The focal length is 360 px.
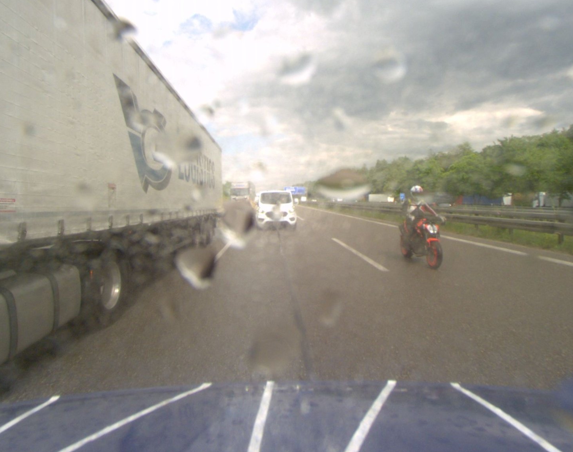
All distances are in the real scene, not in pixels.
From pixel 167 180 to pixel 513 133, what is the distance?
217ft

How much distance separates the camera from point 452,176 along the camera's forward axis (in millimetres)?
69203

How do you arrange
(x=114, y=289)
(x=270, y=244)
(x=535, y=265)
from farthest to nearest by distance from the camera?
(x=270, y=244) > (x=535, y=265) > (x=114, y=289)

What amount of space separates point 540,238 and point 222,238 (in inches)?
454

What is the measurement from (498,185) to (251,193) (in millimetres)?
41089

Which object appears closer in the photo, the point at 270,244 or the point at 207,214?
the point at 207,214

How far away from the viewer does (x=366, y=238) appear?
45.3 feet

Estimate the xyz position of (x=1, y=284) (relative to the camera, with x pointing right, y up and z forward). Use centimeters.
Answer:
(-305, -61, 373)

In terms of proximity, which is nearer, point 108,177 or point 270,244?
point 108,177

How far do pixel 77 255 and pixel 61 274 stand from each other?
17.6 inches

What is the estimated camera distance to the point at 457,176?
68796mm

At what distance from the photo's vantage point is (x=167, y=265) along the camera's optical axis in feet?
30.0

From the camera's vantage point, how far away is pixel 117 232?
15.2ft

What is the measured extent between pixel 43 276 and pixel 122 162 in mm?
1774

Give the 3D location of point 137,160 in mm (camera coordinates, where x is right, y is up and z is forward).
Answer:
(-2284, 1006, 5295)

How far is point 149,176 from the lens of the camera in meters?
5.81

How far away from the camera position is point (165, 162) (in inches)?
270

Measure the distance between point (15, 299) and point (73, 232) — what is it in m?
0.82

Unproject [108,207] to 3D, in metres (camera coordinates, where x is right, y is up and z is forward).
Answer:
(-2.23, 0.23, 4.34)

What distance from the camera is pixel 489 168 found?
60230mm

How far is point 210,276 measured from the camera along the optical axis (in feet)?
25.6

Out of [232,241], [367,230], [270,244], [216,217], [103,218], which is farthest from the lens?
[367,230]

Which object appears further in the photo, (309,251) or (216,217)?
(216,217)
